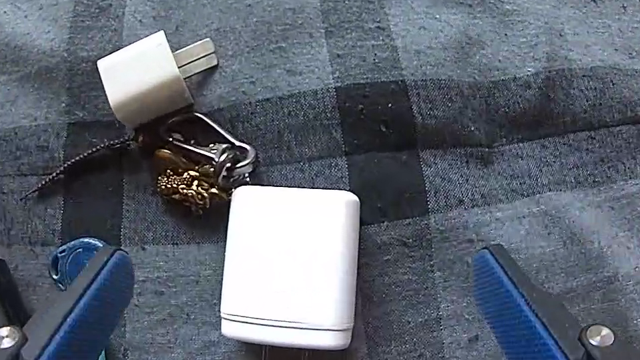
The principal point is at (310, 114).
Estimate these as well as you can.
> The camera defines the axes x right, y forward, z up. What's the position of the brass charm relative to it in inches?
(-1.5, 5.6, -0.6)
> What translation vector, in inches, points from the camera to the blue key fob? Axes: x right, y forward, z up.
(-3.5, 5.2, -1.9)
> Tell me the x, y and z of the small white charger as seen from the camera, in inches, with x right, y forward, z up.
(-2.3, 5.5, 0.7)
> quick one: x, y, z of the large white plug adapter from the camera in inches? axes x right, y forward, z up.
(-0.2, 4.6, -1.7)
